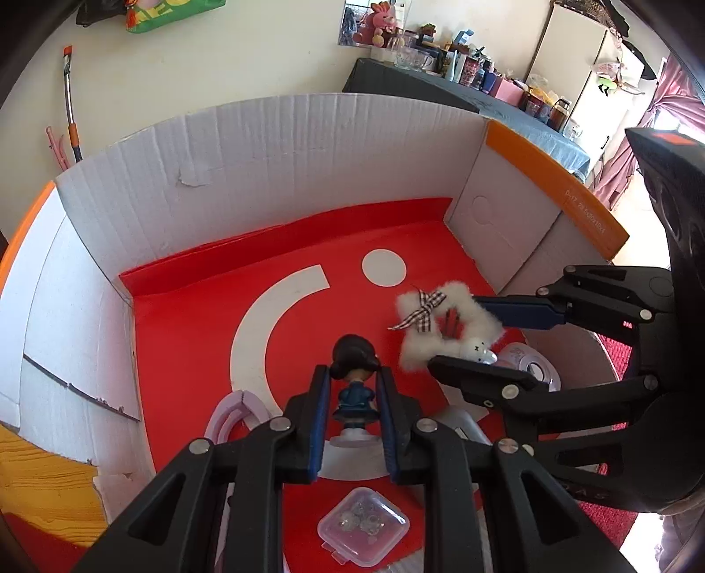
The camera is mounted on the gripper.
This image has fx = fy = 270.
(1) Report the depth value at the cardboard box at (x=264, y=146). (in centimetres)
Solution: The cardboard box at (x=264, y=146) appears at a camera distance of 11.7 cm.
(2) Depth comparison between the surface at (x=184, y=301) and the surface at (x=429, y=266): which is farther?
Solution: Comparing the surface at (x=184, y=301) with the surface at (x=429, y=266), the object at greater depth is the surface at (x=429, y=266).
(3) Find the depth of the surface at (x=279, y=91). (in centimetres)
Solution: The estimated depth of the surface at (x=279, y=91) from the camera is 78.6 cm.
